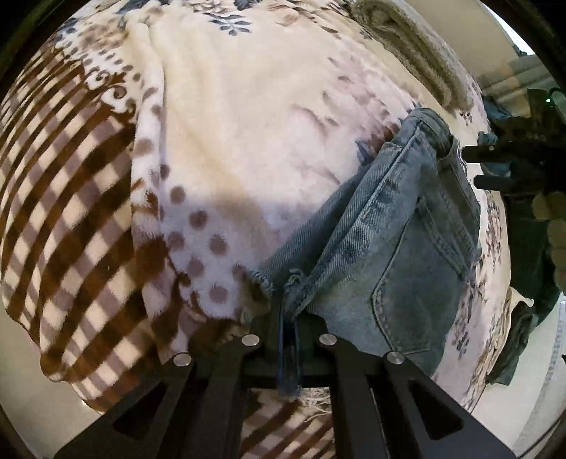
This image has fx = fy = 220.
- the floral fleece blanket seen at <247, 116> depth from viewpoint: 13.5 cm
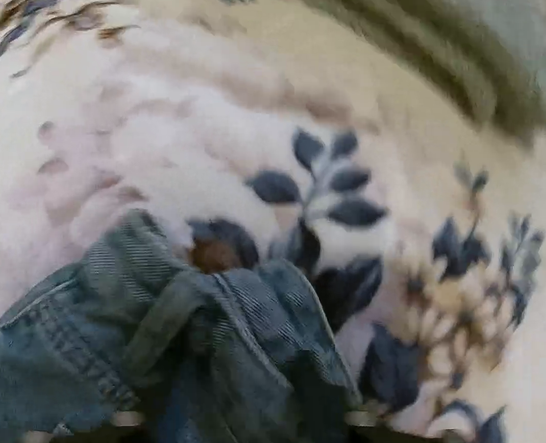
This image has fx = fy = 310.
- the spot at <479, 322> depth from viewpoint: 17.6 cm
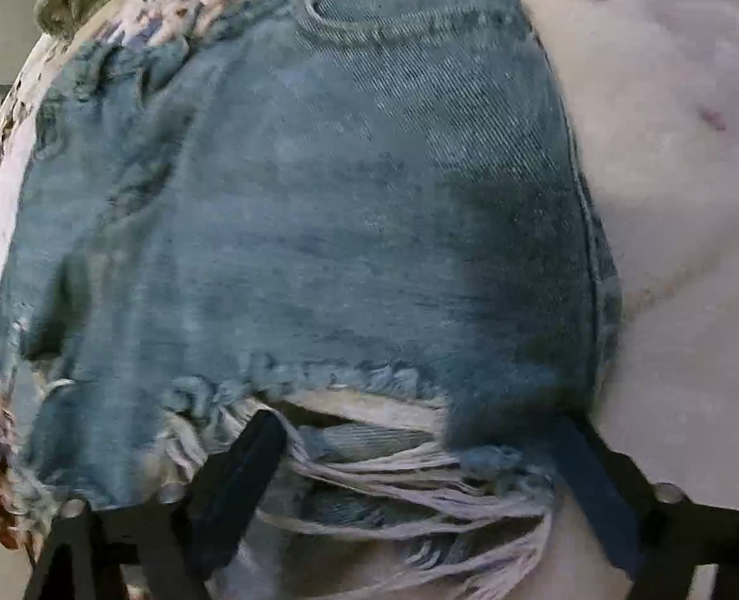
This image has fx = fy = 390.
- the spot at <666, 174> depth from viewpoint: 14.2 cm
